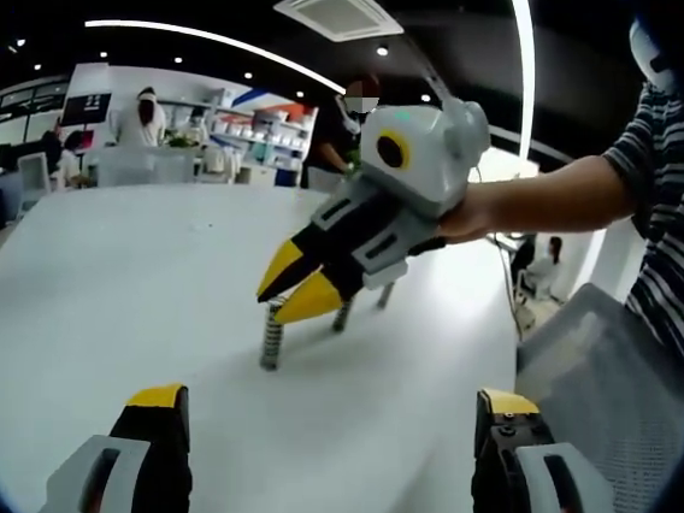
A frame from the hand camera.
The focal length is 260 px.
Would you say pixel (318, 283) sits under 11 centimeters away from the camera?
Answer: no
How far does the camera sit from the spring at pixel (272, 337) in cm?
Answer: 18.6 centimeters
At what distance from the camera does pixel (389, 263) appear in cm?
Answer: 16.6 centimeters
